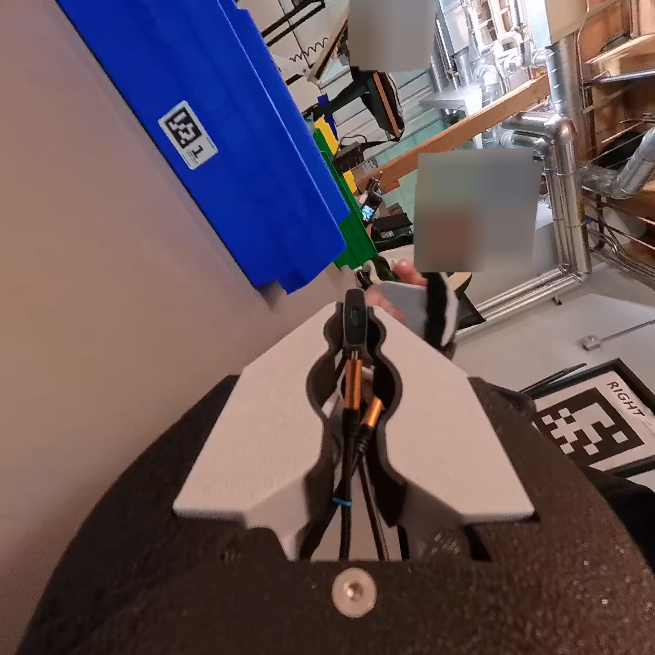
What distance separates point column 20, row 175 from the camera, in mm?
Roughly 186 mm.

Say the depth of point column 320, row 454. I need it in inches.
2.9 in from the camera.

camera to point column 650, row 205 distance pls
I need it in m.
I'd estimate 3.028 m.

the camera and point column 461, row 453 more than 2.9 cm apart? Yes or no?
yes

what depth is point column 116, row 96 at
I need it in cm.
29.7 cm from the camera.

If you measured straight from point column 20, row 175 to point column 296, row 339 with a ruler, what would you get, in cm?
About 17.1 cm.

